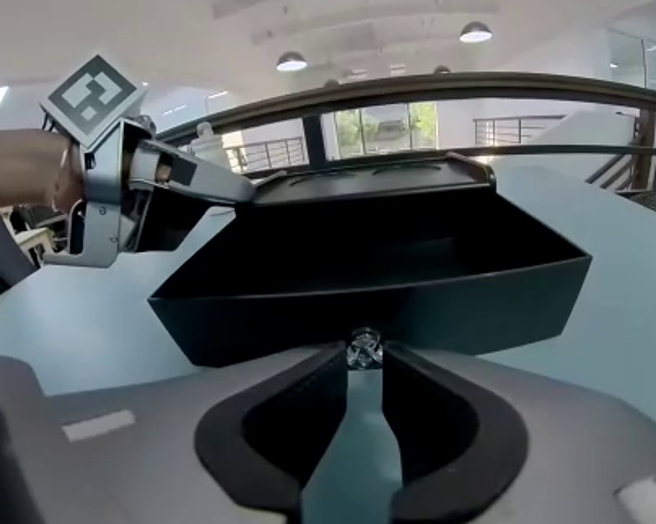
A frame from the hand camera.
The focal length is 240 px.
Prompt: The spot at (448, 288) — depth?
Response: 5.0 in

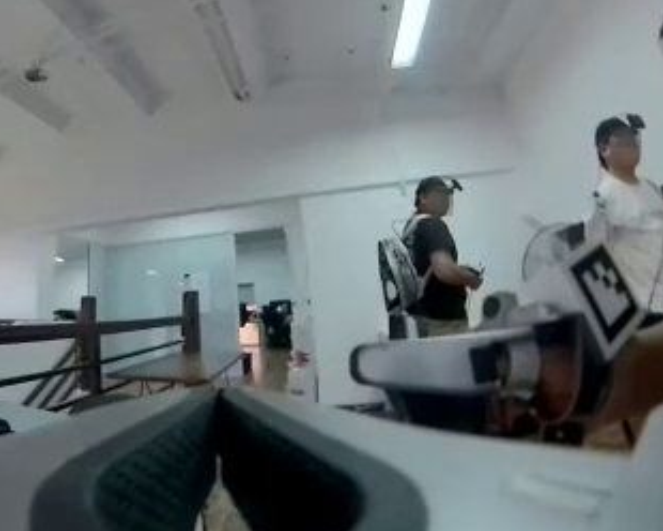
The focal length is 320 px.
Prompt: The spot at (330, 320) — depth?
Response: 133.4 in

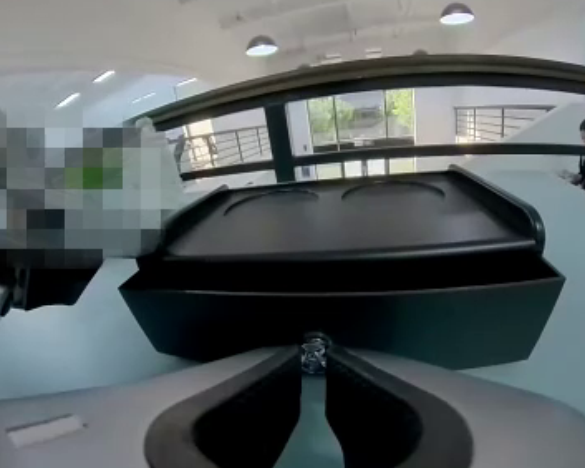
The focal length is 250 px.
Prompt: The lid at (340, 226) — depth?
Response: 5.8 in

